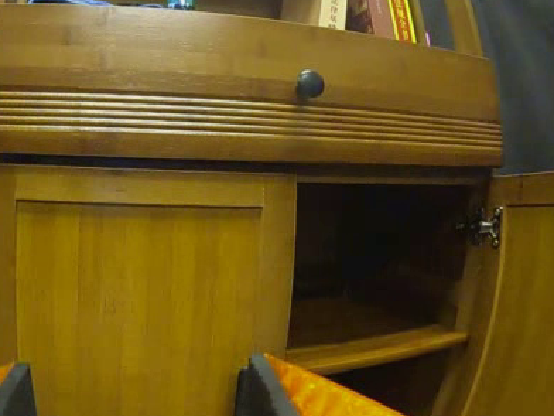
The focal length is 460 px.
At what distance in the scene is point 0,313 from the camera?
30.2 cm

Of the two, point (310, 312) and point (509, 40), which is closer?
point (310, 312)

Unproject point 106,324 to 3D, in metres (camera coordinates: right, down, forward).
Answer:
(-0.134, 0.112, 0.342)

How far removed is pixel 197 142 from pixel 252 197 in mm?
72

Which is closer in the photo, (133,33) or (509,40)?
(133,33)

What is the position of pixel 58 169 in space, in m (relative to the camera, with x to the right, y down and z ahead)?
(-0.167, -0.033, 0.318)

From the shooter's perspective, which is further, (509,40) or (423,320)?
(509,40)

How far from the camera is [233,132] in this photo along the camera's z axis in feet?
1.214

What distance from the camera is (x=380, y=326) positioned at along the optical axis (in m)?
0.602

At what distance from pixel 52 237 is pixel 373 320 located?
47.0cm

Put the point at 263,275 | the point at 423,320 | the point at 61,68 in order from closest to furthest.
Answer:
the point at 61,68 → the point at 263,275 → the point at 423,320

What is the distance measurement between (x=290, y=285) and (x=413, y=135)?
20.7cm

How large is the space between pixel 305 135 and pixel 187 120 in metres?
0.108

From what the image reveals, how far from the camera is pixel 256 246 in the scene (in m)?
0.393

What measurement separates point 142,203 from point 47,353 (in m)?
0.165

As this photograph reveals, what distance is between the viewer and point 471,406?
48.5 centimetres

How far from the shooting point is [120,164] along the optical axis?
34.1 centimetres

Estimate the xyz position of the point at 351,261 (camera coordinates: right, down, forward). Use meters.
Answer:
(0.135, 0.106, 0.794)

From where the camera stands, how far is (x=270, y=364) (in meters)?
0.159

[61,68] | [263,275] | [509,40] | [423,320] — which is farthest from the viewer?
[509,40]

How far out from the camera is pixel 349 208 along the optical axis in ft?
2.646

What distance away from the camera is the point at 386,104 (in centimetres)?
43.3

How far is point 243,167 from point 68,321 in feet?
0.679
